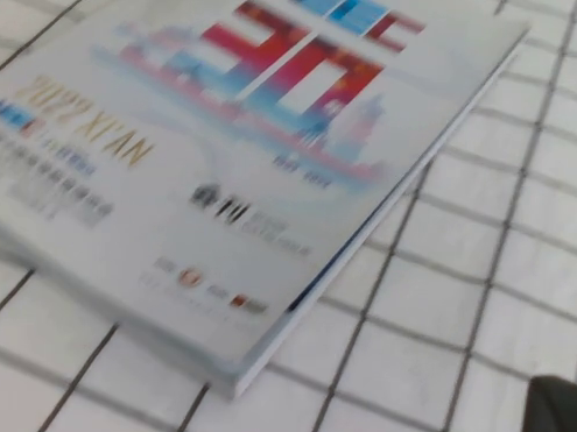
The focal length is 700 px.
- point x=231, y=168 z-depth: 34.4 cm
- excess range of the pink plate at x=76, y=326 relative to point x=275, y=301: not in view
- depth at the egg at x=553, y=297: not visible
